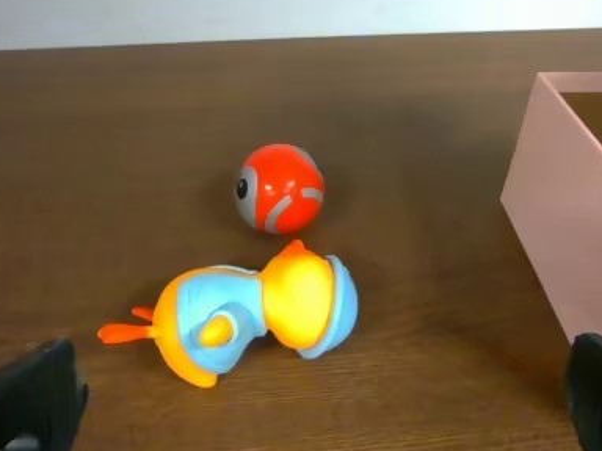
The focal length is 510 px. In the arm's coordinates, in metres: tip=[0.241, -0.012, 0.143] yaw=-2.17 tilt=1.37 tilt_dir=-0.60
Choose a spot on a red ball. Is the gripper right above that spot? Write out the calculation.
Red ball: pixel (281, 182)
Going straight down, the gripper lands: below the picture
Error right in the picture ~ -0.029 m
Error up in the picture ~ 0.191 m
Picture right, in the arm's axes = (cos(yaw), sin(yaw)) = (cos(-2.17), sin(-2.17)) = (-0.564, -0.826)
Picture up, in the arm's axes = (-sin(yaw), cos(yaw)) = (0.826, -0.564)
Move = error right * picture right + error up * picture up = -0.029 * (-0.564, -0.826) + 0.191 * (0.826, -0.564) = (0.174, -0.084) m
Target = tip + move = (0.241, -0.012) + (0.174, -0.084) = (0.415, -0.096) m
Distance to move = sqrt(0.174**2 + (-0.084)**2) = 0.193 m
Lined up (within 0.02 m)? 0.193 >= 0.02, so no
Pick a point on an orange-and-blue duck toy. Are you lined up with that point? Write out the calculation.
Orange-and-blue duck toy: pixel (224, 303)
Going straight down, the gripper lands: below the picture
Error right in the picture ~ -0.048 m
Error up in the picture ~ 0.098 m
Picture right, in the arm's axes = (cos(yaw), sin(yaw)) = (cos(-2.17), sin(-2.17)) = (-0.564, -0.826)
Picture up, in the arm's axes = (-sin(yaw), cos(yaw)) = (0.826, -0.564)
Move = error right * picture right + error up * picture up = -0.048 * (-0.564, -0.826) + 0.098 * (0.826, -0.564) = (0.108, -0.016) m
Target = tip + move = (0.241, -0.012) + (0.108, -0.016) = (0.349, -0.028) m
Distance to move = sqrt(0.108**2 + (-0.016)**2) = 0.109 m
Lined up (within 0.02 m)? 0.109 >= 0.02, so no
